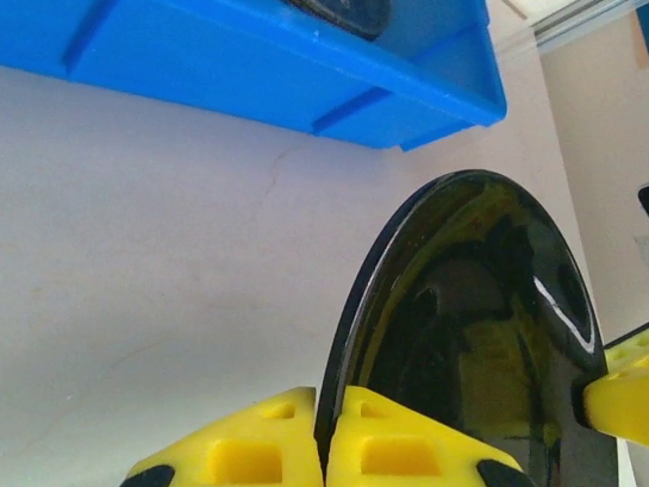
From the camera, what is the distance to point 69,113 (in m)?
0.21

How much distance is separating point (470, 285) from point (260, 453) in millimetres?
102

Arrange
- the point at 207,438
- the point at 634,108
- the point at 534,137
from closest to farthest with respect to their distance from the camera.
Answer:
the point at 207,438, the point at 534,137, the point at 634,108

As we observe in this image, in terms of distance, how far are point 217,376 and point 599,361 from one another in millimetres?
167

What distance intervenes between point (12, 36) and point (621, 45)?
31.54 inches

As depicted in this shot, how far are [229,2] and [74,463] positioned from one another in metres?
0.18

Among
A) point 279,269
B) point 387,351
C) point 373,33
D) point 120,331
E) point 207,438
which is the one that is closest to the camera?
point 207,438

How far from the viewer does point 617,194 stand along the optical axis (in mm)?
688

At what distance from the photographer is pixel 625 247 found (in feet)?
2.22

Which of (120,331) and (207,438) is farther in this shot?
(120,331)

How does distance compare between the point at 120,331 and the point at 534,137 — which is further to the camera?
the point at 534,137

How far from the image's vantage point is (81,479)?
0.18m

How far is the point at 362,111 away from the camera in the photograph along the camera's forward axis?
0.875ft

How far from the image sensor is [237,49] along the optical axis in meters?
0.19

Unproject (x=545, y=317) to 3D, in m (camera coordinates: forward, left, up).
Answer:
(0.169, -0.080, -0.027)

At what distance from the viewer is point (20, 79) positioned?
197 millimetres

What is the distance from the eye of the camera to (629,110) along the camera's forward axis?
68.6cm

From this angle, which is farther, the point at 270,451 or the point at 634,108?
the point at 634,108

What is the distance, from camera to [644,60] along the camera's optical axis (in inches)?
26.65

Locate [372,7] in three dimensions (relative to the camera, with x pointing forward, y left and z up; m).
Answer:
(0.352, -0.036, 0.179)

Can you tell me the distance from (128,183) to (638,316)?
706mm

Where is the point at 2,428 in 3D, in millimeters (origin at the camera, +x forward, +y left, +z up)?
(168, 117, -67)

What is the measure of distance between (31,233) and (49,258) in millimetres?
12
